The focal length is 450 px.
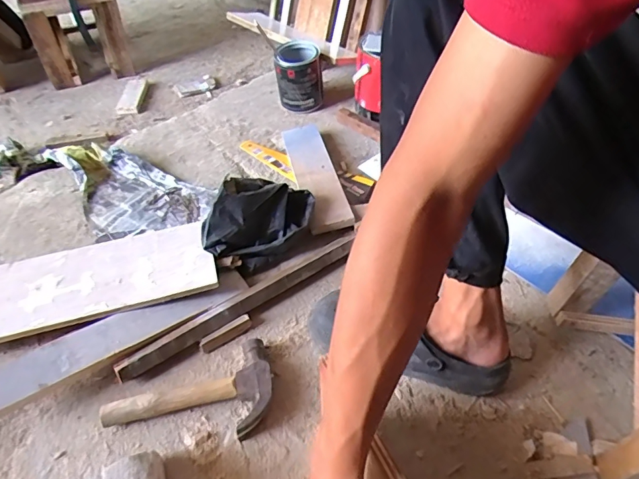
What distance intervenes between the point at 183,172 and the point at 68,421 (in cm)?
51.2

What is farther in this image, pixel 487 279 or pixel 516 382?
pixel 516 382

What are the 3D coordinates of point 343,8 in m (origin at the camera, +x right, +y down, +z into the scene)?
(0.064, -0.601, 1.161)

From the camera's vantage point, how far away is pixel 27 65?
1223 mm

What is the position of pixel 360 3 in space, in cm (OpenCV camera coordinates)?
(10.3, -58.8, 111.0)

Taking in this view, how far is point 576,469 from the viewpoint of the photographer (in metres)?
0.532

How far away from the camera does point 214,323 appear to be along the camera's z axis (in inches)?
25.44

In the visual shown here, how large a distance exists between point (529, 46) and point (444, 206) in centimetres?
10.5

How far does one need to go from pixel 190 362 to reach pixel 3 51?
42.52 inches

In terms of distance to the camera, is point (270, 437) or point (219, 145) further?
point (219, 145)

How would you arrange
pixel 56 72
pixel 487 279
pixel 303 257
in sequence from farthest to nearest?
pixel 56 72, pixel 303 257, pixel 487 279

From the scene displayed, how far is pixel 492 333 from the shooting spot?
55.5 cm

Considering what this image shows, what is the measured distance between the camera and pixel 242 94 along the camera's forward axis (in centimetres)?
113.8

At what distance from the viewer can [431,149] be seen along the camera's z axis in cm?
27.8

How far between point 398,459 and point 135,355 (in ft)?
1.216

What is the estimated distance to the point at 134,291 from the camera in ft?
2.150

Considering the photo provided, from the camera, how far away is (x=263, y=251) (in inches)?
29.05

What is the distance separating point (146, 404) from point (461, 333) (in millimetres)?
403

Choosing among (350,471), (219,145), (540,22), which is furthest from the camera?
(219,145)

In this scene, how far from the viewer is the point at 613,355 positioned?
653 millimetres

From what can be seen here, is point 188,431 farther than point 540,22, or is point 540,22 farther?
point 188,431

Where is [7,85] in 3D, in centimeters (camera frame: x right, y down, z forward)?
(-82.4, -40.7, 117.9)

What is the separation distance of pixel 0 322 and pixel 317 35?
3.282 ft
